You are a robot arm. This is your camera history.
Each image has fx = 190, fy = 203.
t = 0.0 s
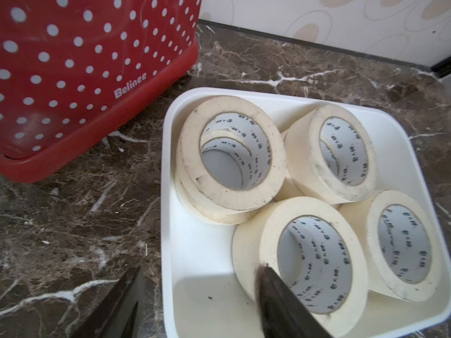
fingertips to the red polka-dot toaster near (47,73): Left 0.10 meters / up 0.08 meters / forward 0.08 meters
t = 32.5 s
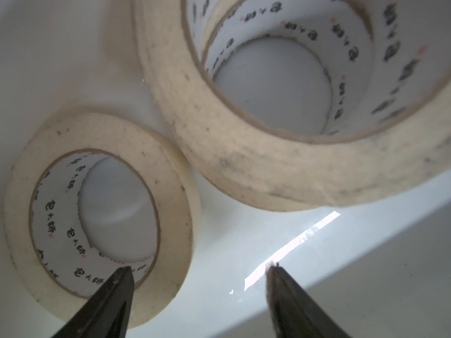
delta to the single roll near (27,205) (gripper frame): Left 0.10 meters / up 0.02 meters / forward 0.03 meters
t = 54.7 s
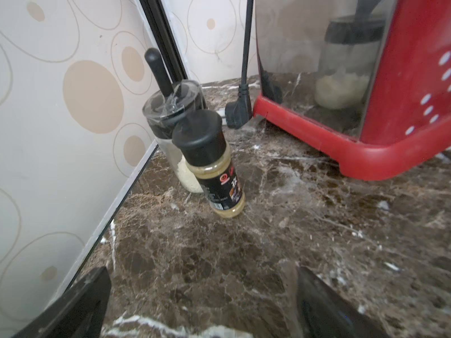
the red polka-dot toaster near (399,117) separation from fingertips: 0.17 meters
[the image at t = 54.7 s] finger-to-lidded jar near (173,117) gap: 0.12 meters
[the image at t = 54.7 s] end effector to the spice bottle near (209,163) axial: 0.07 meters
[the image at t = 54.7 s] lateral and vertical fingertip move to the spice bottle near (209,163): Right 0.01 meters / up 0.02 meters
